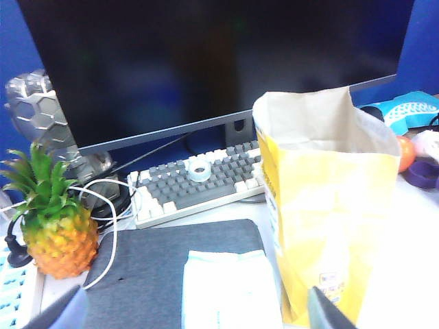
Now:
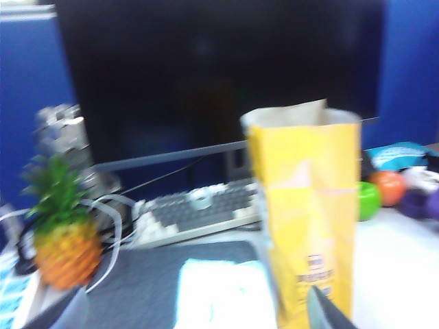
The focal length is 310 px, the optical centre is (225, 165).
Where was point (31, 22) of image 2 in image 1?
out of view
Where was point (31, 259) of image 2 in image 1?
[25, 247]
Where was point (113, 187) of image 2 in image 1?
[103, 163]
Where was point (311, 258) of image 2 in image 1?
[323, 275]
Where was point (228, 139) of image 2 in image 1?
[229, 108]
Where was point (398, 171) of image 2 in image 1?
[407, 134]
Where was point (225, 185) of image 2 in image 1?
[224, 151]
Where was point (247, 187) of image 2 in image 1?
[248, 153]
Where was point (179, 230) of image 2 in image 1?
[178, 208]
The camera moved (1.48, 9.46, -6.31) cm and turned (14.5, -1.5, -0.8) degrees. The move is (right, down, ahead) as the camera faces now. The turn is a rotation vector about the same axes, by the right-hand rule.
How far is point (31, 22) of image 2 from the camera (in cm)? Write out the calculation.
Match in image 1: out of view, so can't triangulate
Depth ≈ 58.4 cm
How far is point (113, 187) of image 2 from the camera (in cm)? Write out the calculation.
Match in image 1: (103, 163)
Lens distortion: small
With the camera's turn undone = (103, 163) rotated by (-14.5, 1.5, 0.8) degrees = (108, 241)
Shift in y = 241 − 187 = 54 px
Pixels from centre = 241 − 165 = 76 px
Depth = (focal length × move down − pixels from centre × move ahead) ÷ shift = (310 × 9.46 − 76 × (-6.31)) ÷ 54 = (2932.6 − (-479.56)) ÷ 54 = 3412.16 ÷ 54 = 63.2 cm
